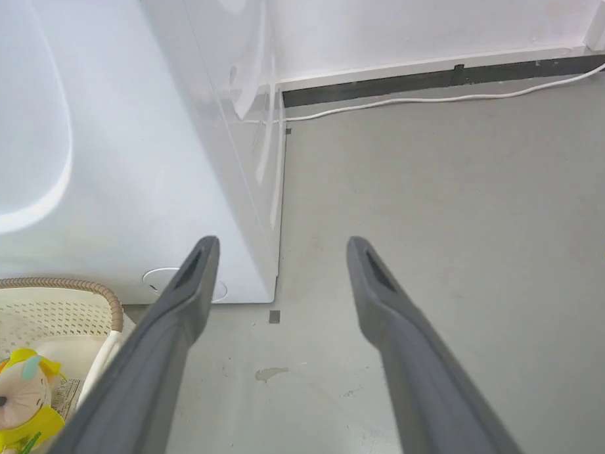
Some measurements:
1. If I'm looking through this camera, how far away is pixel (496, 41), in inches? Leave out the unit.
26.5
2. Determine whether pixel (29, 335) is positioned farther from the camera than pixel (527, 397). Answer yes or no.
yes
3. How far into the scene is pixel (198, 202), counting from the camera, in inches? Leave out the unit.
11.1
4. Which is the more faraway one, pixel (468, 303) or pixel (374, 427)?
pixel (468, 303)
5. Please determine how far apart pixel (527, 397) and pixel (374, 427) are. Report lengths in inches. Leave out the unit.
7.3
6. From this vantage point, how far off is pixel (604, 313), in inches? Leave out the unit.
17.3
7. dist pixel (468, 303) to pixel (496, 41), in inches? Leave out the unit.
21.6
